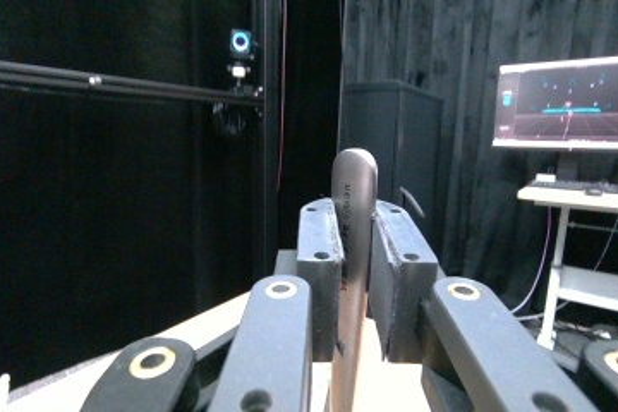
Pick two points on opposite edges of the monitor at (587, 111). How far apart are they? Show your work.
Actual size ~ 35.4 cm
Edge pixels: (587, 59), (587, 150)
Size in pixels = 150 - 59 = 91 px
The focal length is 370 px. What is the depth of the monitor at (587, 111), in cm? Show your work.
Depth = focal length * actual size / size in pixels = 370 * 35.4 / 91 = 143.9 cm
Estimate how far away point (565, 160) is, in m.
1.594
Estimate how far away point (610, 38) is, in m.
1.580
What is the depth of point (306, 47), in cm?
145.0
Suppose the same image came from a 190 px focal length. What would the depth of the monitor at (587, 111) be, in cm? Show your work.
Depth = focal length * actual size / size in pixels = 190 * 35.4 / 91 = 73.9 cm
